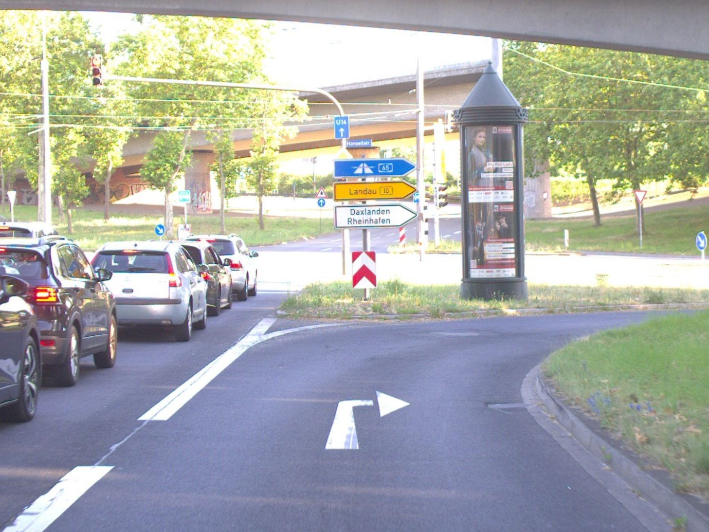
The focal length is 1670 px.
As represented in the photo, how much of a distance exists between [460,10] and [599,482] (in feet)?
65.5

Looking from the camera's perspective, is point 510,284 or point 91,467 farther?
point 510,284

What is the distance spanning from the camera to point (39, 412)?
14.0 m

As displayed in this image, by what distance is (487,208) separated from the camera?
123ft

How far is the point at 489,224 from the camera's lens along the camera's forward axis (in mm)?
37604

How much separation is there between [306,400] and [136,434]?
3147mm

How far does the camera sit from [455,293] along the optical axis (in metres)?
39.4

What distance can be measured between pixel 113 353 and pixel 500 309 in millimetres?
15592

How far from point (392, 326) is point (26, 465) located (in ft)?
58.4

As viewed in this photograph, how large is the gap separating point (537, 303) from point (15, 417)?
23027mm

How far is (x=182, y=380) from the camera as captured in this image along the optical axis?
1751 cm

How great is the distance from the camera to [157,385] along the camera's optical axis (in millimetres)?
16822

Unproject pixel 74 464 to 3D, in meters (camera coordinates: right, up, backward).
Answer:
(-1.82, -1.28, -10.85)

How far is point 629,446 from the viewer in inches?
428

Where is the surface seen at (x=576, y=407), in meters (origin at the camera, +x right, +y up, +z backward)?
(1.81, -1.15, -13.58)

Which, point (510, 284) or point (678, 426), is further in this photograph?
point (510, 284)

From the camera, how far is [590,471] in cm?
1071

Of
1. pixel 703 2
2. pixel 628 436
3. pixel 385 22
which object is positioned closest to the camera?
pixel 628 436

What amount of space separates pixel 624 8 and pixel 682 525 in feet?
68.9

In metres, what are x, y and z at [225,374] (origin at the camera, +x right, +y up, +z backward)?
(-1.41, -1.17, -18.20)

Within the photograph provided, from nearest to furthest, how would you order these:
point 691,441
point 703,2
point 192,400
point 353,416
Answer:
point 691,441, point 353,416, point 192,400, point 703,2

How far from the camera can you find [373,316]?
3064 cm
